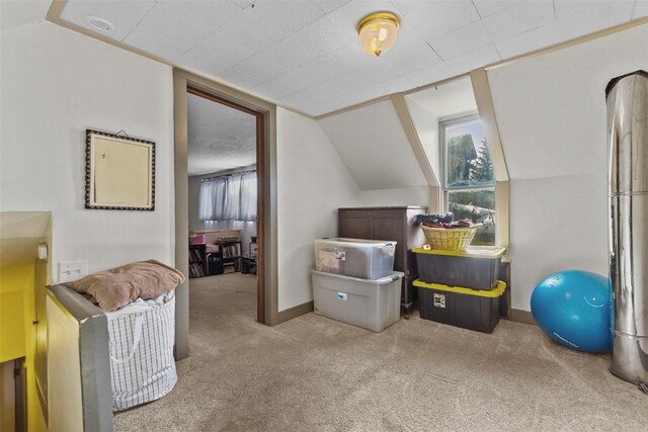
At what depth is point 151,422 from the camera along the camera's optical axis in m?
1.59

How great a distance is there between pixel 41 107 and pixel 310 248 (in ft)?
8.13

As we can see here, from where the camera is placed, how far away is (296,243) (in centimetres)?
329

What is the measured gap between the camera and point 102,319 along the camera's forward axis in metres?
1.04

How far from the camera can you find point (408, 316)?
3203 mm

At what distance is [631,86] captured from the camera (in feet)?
6.22

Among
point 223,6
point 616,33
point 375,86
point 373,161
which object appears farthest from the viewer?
point 373,161

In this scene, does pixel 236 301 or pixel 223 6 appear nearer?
pixel 223 6

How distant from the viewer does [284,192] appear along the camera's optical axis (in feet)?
10.4

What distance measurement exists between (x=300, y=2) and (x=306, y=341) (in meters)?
2.44

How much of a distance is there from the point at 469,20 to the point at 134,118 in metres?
2.27

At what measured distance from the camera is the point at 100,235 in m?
1.93

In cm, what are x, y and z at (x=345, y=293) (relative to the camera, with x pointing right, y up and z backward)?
(22, -79, -303)

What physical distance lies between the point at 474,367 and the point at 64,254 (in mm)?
2752

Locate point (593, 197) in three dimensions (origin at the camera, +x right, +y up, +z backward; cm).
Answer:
(233, 16, -260)

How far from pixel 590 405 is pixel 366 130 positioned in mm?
2858

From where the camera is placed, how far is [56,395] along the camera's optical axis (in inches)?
58.3

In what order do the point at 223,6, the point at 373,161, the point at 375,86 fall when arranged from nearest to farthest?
the point at 223,6 → the point at 375,86 → the point at 373,161

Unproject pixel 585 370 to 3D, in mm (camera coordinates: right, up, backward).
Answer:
(1770, -1047, -2031)

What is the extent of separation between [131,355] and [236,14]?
6.58 feet

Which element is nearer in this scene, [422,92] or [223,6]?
[223,6]

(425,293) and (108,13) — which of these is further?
(425,293)

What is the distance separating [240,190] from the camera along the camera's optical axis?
6758 millimetres
